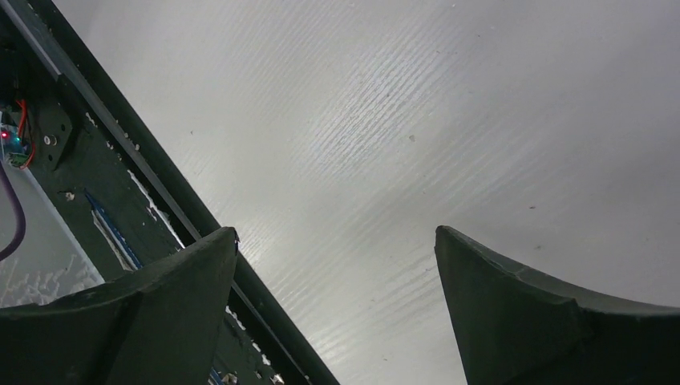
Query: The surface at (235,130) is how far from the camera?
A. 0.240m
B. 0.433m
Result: A.
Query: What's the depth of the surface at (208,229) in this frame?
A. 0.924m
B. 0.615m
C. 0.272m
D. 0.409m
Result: C.
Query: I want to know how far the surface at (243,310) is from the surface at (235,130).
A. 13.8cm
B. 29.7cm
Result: A.
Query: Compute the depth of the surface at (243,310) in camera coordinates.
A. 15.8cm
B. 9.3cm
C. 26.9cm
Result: C.
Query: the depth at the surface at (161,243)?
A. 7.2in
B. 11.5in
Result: B.
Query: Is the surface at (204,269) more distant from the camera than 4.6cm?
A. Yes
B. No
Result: A.
